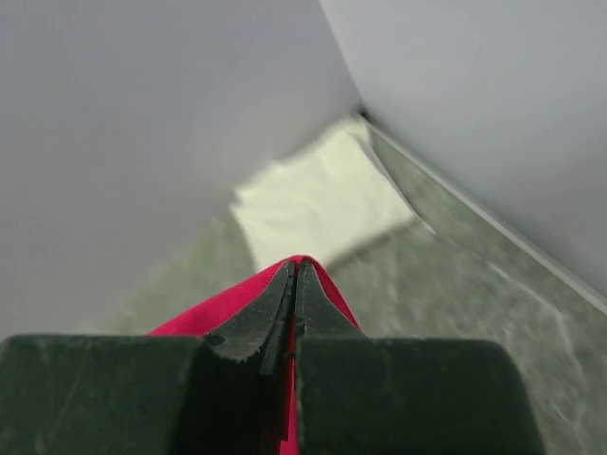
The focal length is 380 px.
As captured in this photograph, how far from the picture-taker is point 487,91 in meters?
0.359

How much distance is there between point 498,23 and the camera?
0.944 ft

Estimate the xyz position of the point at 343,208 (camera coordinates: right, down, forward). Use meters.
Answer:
(0.060, -0.029, 0.572)

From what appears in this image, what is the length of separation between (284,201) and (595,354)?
0.456 m

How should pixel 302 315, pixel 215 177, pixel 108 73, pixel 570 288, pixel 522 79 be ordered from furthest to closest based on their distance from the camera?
pixel 215 177 → pixel 108 73 → pixel 570 288 → pixel 522 79 → pixel 302 315

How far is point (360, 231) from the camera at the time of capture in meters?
0.542

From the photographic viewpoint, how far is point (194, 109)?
1.916 ft

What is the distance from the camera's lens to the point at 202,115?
0.597 metres

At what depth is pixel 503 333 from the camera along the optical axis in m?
0.422

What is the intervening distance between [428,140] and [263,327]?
549mm

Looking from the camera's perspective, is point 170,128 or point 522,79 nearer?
point 522,79

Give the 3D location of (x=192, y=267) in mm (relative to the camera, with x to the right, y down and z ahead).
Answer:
(-204, 74, 694)

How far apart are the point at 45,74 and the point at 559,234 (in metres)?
0.646

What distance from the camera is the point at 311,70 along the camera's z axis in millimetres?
632

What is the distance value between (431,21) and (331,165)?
0.976 feet

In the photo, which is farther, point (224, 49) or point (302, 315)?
point (224, 49)

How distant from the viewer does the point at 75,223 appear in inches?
24.09

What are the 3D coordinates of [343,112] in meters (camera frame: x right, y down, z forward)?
(0.076, -0.222, 0.719)

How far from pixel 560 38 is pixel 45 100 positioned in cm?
56.2

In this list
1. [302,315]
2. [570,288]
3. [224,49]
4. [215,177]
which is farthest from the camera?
[215,177]

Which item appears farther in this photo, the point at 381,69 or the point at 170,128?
the point at 170,128

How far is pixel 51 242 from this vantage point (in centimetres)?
61.2

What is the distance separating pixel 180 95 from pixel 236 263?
11.11 inches
